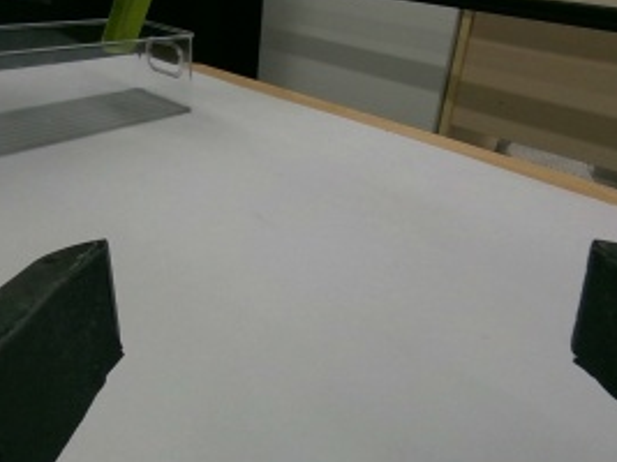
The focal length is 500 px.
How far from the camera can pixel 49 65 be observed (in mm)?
371

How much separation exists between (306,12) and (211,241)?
160.1 cm

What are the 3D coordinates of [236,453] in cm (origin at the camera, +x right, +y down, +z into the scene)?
(-2.5, 7.8, 17.4)

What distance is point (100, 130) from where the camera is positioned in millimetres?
426

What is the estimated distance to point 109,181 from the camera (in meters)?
0.347

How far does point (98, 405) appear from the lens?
185mm

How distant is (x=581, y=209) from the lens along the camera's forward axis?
37.4cm

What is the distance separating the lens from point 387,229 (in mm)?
323

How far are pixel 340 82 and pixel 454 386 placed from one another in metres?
1.617

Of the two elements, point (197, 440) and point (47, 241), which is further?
point (47, 241)

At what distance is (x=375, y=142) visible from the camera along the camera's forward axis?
46.2 cm

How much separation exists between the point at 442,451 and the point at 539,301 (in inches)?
4.80

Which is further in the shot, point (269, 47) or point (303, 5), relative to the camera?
point (269, 47)

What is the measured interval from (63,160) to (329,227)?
0.209 metres

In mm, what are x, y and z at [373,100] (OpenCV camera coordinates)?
(214, -433, 1669)

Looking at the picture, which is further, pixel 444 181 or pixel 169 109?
pixel 169 109

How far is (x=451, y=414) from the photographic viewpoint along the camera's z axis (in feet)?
0.648
